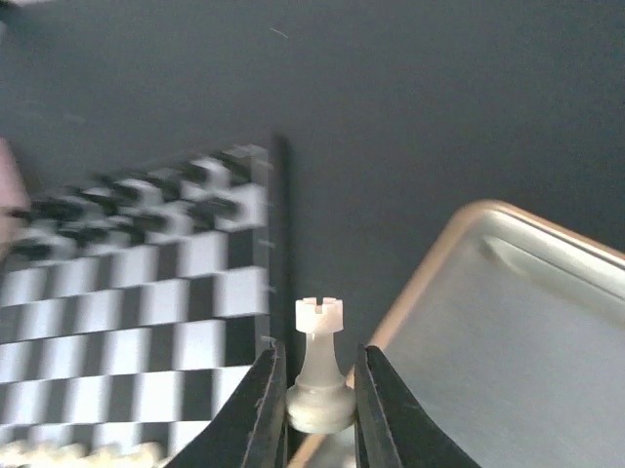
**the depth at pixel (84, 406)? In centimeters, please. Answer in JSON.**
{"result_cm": 27.5}

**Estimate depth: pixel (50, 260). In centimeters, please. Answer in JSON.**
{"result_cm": 33.8}

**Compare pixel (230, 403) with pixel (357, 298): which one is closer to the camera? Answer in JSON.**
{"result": "pixel (230, 403)"}

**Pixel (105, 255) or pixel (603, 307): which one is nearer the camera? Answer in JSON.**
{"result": "pixel (603, 307)"}

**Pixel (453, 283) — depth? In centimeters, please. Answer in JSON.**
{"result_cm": 22.8}

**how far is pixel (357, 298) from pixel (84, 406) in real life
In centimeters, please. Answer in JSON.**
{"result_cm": 21.4}

